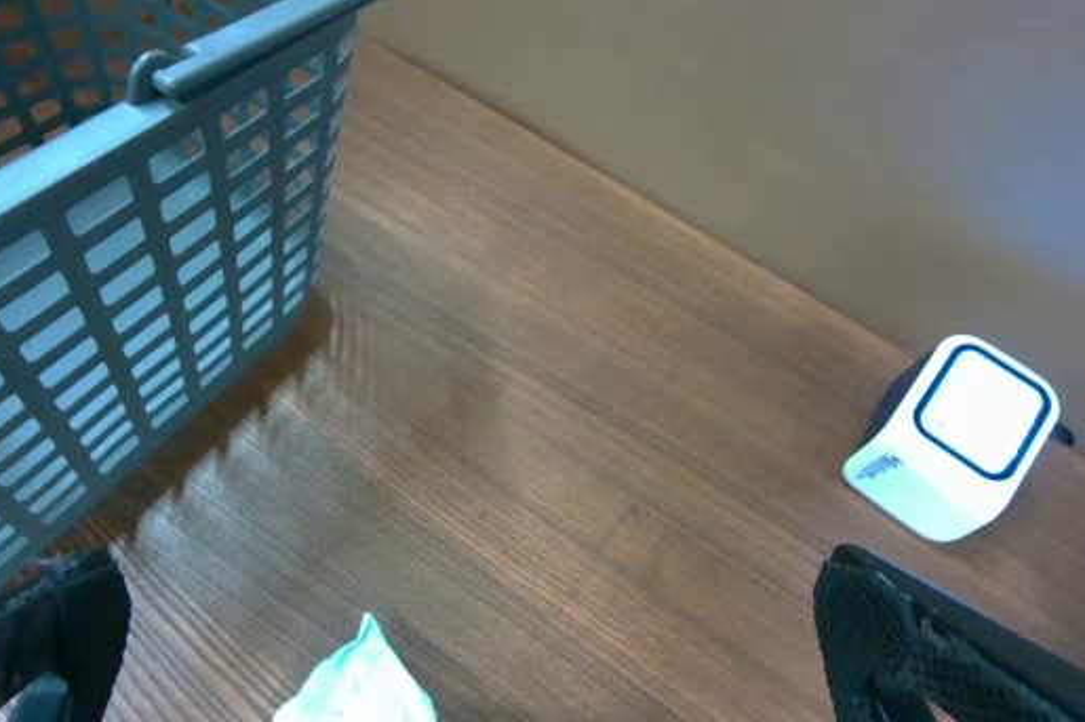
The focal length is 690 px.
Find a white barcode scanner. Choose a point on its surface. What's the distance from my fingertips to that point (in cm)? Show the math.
Where the fingertips would meet: pixel (472, 586), depth ≈ 9.5 cm
White barcode scanner: pixel (968, 413), depth ≈ 47.4 cm
Forward = object depth - fingertip depth = 47.4 - 9.5 = 37.9 cm
Right of the fingertips ≈ 34.3 cm
Down from the fingertips ≈ 1.5 cm
Total distance = √(forward² + right² + down²) = √(37.9² + 34.3² + 1.5²) = 51.1 cm
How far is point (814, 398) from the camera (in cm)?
55.5
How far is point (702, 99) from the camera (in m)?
0.56
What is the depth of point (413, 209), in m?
0.60
